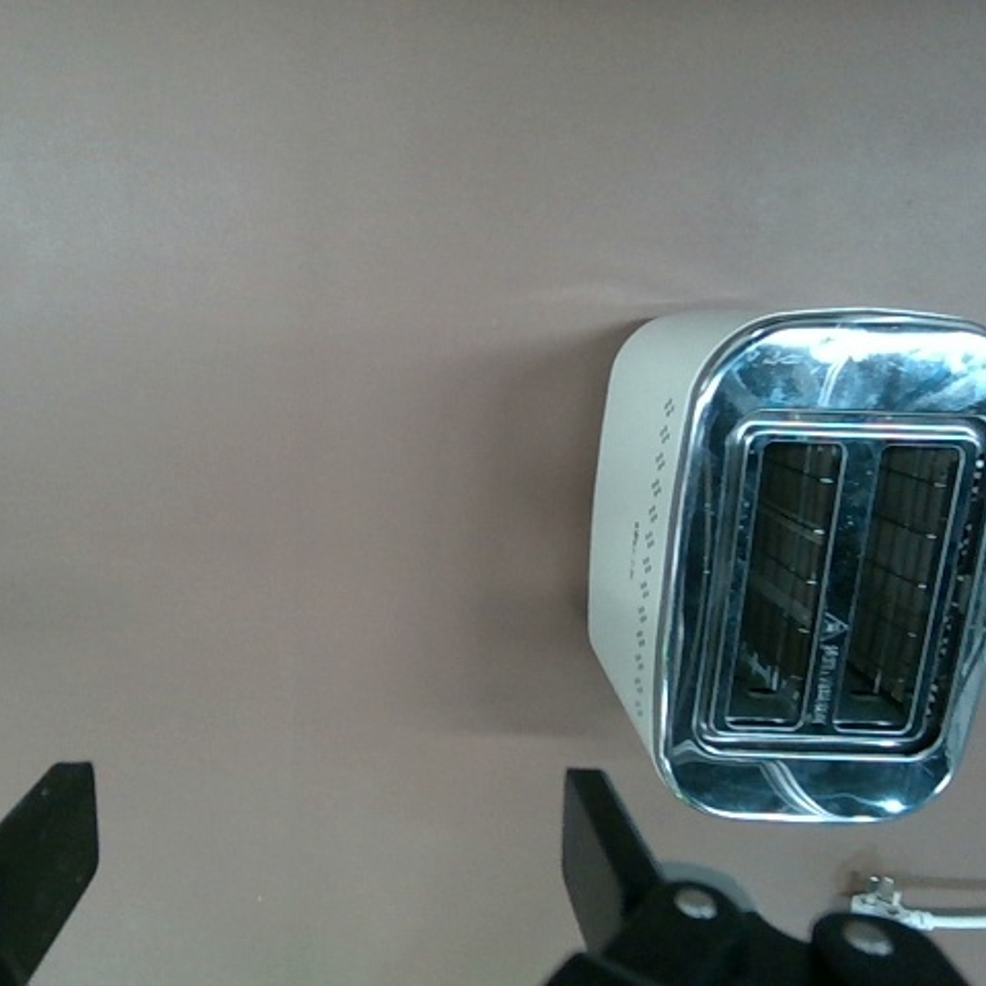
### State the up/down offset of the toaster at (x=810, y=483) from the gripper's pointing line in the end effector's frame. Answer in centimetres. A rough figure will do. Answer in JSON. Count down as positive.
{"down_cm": -4}

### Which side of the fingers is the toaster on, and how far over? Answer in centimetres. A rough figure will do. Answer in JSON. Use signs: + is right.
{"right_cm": 21}

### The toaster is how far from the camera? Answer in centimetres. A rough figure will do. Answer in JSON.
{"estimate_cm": 36}

